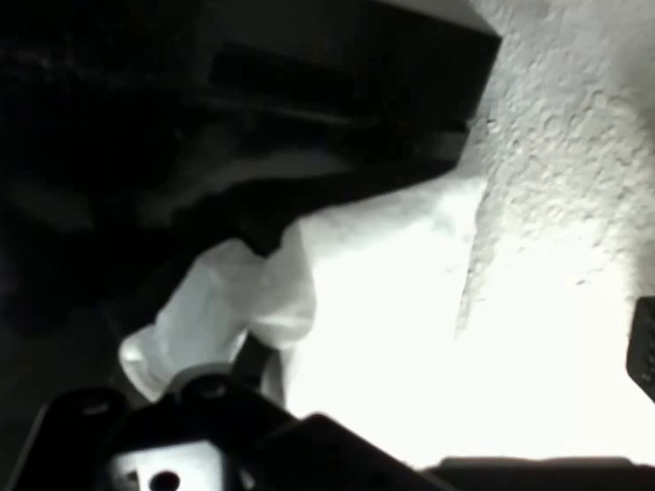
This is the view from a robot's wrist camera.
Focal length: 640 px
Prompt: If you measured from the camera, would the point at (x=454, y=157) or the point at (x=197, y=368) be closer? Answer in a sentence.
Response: It looks like the point at (x=197, y=368) is nearer.

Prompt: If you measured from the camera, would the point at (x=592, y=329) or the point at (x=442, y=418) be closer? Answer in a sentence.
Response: It looks like the point at (x=592, y=329) is nearer.

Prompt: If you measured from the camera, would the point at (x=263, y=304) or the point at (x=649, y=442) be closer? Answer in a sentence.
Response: It looks like the point at (x=263, y=304) is nearer.

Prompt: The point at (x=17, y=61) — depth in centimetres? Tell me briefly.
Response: 11 cm or so.

